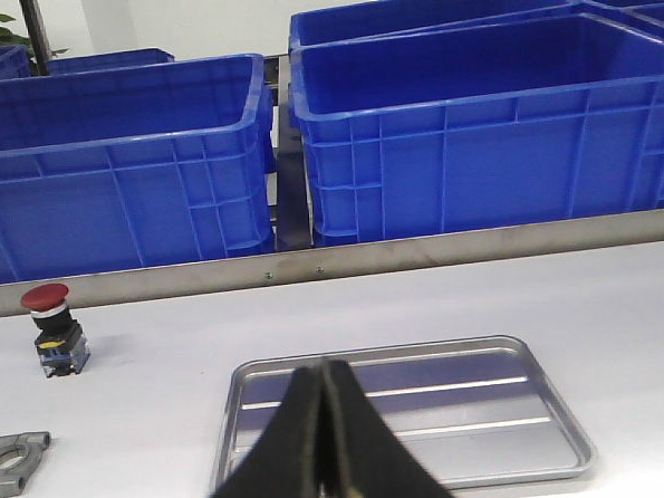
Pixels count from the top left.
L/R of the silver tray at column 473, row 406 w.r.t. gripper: right
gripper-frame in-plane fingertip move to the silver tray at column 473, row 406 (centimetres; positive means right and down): [11.0, 16.8]
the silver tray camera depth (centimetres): 39.4
